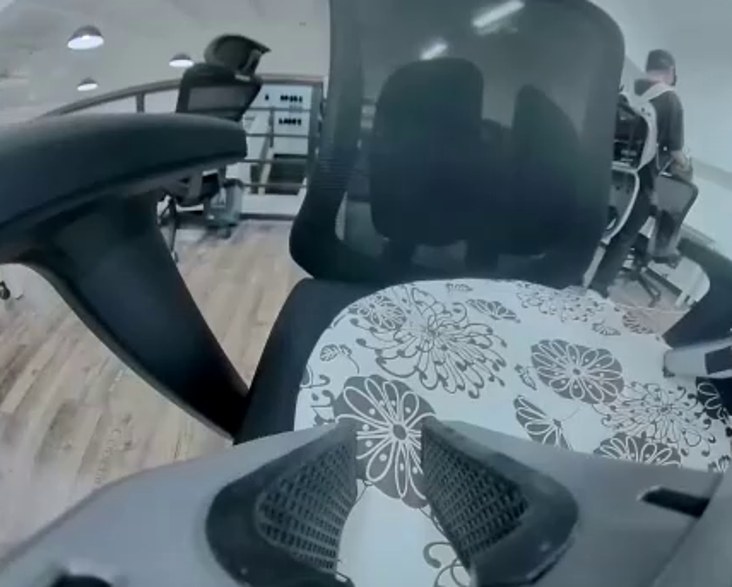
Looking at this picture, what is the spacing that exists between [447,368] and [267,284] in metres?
0.95

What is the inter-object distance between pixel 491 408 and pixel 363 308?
14.9cm

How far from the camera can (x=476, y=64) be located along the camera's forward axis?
0.801 feet

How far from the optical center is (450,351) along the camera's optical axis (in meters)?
0.23

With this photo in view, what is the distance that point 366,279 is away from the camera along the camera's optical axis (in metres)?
0.34

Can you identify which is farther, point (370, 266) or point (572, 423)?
point (370, 266)

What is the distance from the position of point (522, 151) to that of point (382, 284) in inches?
10.25

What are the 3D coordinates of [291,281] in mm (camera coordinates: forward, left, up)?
(1066, 312, 50)

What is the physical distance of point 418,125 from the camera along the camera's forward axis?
265 millimetres

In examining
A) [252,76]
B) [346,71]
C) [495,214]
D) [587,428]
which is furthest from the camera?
[252,76]

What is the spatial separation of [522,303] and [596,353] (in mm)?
108

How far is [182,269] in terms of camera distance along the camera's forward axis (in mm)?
1064

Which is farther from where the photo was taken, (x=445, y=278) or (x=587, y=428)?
(x=445, y=278)

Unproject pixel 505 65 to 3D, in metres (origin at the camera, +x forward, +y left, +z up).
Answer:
(0.245, -0.179, 0.300)

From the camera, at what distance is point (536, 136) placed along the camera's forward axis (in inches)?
10.90

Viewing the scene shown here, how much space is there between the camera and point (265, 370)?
203 millimetres

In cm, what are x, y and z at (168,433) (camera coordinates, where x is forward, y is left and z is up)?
(46.9, 45.3, -31.8)

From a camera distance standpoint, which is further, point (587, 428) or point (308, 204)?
point (308, 204)

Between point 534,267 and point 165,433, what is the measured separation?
809 millimetres

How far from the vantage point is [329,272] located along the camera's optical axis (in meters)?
0.34

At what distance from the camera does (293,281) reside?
1.07 meters

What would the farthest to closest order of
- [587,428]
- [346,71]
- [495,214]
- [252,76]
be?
[252,76] → [495,214] → [346,71] → [587,428]

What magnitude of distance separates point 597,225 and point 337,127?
418mm
